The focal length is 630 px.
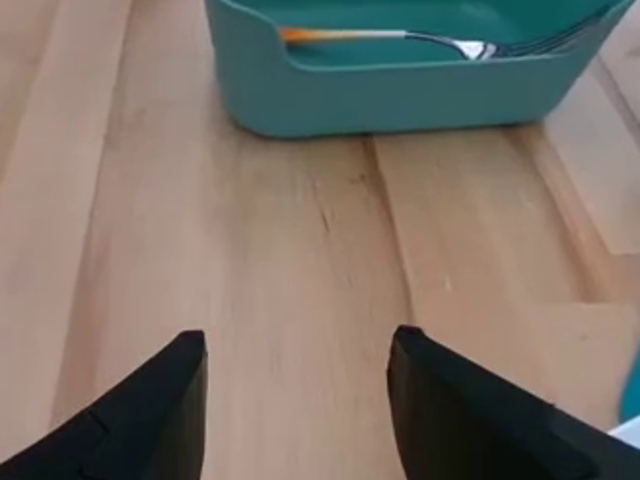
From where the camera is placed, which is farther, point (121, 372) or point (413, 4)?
point (413, 4)

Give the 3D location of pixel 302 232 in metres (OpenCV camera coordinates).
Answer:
(-0.009, -0.003, 0.282)

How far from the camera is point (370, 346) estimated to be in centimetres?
24.7

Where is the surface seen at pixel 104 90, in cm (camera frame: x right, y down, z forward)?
(-11.9, -8.3, 33.6)

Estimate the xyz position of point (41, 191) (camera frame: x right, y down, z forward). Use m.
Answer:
(-0.131, -0.023, 0.283)

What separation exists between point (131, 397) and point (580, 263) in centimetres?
25.1

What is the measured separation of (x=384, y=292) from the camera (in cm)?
26.5

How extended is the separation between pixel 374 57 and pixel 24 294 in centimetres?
23.4

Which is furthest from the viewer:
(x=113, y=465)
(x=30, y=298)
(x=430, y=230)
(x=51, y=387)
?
(x=430, y=230)

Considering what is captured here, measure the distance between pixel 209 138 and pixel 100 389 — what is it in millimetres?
144

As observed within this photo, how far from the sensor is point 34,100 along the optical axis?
0.326 m

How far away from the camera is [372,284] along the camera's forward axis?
267 millimetres

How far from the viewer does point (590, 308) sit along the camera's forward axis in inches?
10.66

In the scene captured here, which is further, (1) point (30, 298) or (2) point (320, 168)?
(2) point (320, 168)

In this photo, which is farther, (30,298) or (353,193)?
(353,193)

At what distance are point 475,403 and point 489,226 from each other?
226 mm

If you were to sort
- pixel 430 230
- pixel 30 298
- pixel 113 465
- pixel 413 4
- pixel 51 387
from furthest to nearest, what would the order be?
1. pixel 413 4
2. pixel 430 230
3. pixel 30 298
4. pixel 51 387
5. pixel 113 465

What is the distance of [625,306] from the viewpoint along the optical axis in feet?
0.898

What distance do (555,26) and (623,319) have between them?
20.1 centimetres

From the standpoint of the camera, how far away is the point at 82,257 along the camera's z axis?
0.855ft

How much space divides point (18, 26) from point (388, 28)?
227mm

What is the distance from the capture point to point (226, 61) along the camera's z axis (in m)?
0.290

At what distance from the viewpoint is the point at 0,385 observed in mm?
218
